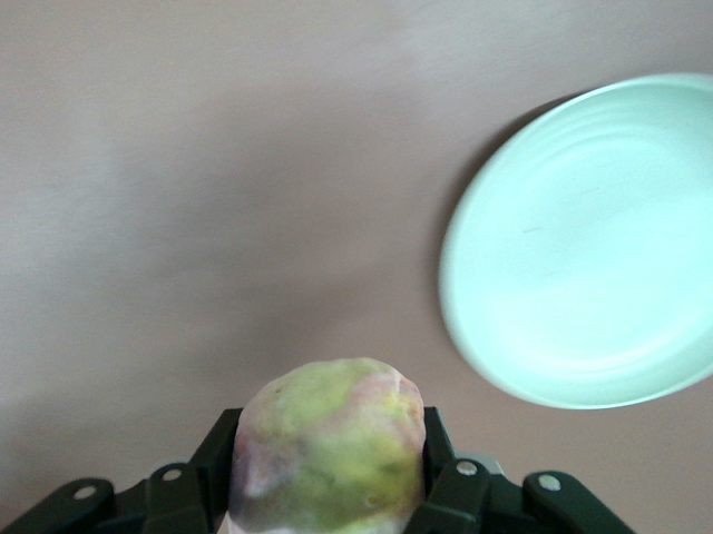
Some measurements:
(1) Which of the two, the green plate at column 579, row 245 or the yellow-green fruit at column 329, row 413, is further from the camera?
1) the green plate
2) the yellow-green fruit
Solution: 1
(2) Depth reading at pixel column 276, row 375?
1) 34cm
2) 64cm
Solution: 1
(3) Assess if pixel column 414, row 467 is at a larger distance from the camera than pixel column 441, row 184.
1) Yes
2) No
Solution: 2
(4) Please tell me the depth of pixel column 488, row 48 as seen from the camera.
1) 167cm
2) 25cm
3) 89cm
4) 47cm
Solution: 2
